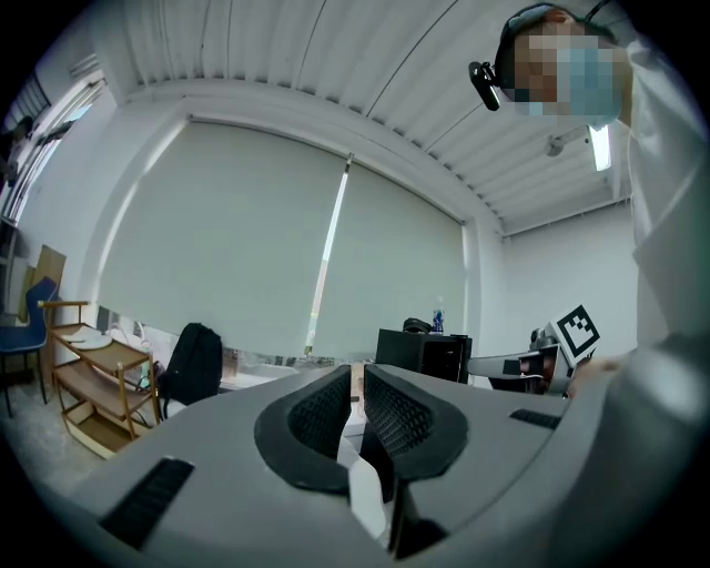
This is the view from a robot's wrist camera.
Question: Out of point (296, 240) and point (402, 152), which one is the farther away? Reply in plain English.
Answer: I'd go with point (402, 152).

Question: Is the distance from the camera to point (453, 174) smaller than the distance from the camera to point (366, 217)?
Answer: No.

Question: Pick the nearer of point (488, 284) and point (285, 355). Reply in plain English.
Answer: That would be point (285, 355).

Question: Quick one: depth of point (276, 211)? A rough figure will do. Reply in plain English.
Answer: Its depth is about 1.1 m.

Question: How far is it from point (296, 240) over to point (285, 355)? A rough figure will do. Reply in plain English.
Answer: 0.8 m or so.

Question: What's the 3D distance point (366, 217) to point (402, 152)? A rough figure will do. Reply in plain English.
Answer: 0.9 m

